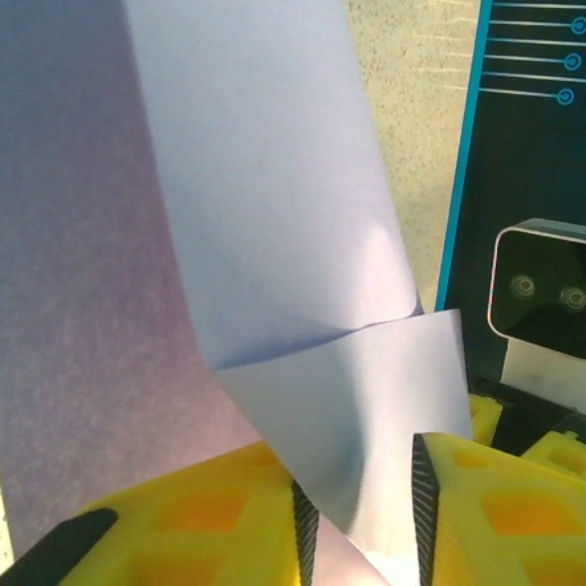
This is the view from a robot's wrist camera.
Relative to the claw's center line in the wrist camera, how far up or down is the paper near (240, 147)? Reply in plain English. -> Seen from the wrist camera, the paper near (240, 147) sits off the gripper axis vertically, at 5.4 centimeters up.
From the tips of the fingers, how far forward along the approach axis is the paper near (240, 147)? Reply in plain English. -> Measured along the approach axis, the fingertips are short of the paper near (240, 147) by 0.6 centimeters.
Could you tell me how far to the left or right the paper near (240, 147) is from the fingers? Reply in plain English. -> Relative to the jaws, the side-to-side position of the paper near (240, 147) is 1.8 centimeters to the left.
